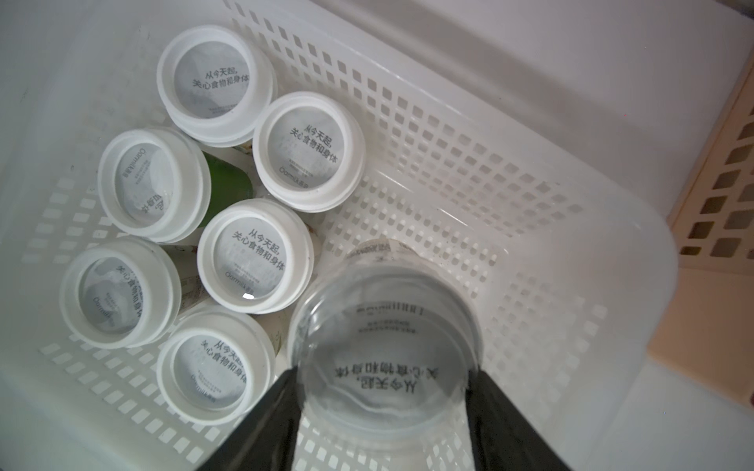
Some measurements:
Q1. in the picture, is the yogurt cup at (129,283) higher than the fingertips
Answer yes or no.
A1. Yes.

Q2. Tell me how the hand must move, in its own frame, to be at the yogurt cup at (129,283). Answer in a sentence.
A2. The fingertips will meet the yogurt cup at (129,283) after a gripper-frame move of 0.173m to the left, 0.022m down and 0.084m forward.

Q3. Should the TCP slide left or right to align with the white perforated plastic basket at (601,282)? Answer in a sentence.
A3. Measured against the claw, the white perforated plastic basket at (601,282) lies right.

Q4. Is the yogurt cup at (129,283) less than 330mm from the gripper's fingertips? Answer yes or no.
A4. Yes

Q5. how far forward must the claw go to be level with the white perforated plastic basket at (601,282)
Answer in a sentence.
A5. The forward distance from the fingertips along the gripper's pointing direction to the white perforated plastic basket at (601,282) is 0.063m.

